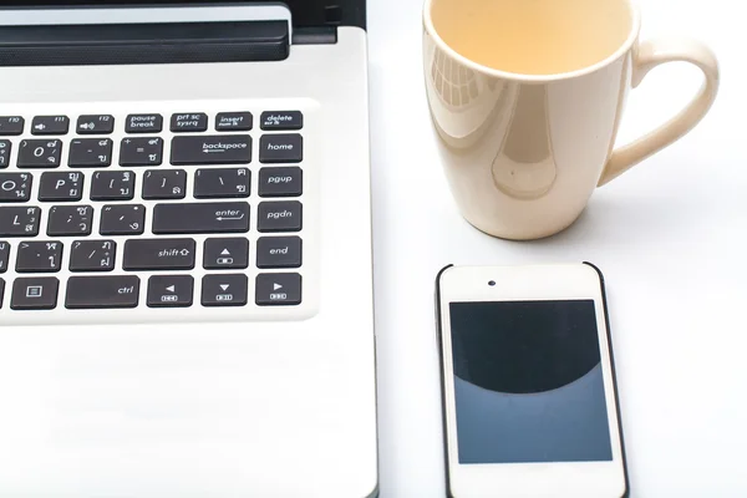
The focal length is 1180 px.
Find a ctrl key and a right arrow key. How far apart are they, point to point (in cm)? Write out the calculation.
Ctrl key: pixel (102, 291), depth ~ 39.6 cm
Right arrow key: pixel (278, 289), depth ~ 39.5 cm
Gap across the image ~ 5.9 cm
Depth gap = 39.6 - 39.5 = 0.1 cm
Total distance = sqrt(gap across the image**2 + depth gap**2) = sqrt(5.9**2 + 0.1**2) = 5.9 cm
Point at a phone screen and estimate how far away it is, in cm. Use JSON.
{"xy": [528, 382], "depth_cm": 39.9}
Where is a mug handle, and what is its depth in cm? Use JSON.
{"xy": [680, 121], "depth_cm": 39.6}
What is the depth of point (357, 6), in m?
0.450
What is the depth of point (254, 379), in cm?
38.5
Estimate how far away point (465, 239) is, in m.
0.437
